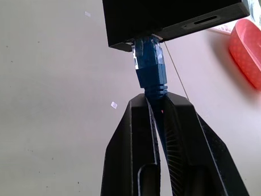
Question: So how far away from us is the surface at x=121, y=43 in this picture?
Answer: 9.8 centimeters

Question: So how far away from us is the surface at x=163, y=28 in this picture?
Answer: 8.7 centimeters

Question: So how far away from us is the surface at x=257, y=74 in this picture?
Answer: 40.5 centimeters

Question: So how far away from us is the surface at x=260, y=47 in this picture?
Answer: 48.4 centimeters

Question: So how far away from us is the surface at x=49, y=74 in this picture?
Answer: 18.0 centimeters

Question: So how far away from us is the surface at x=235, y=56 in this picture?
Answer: 42.8 centimeters

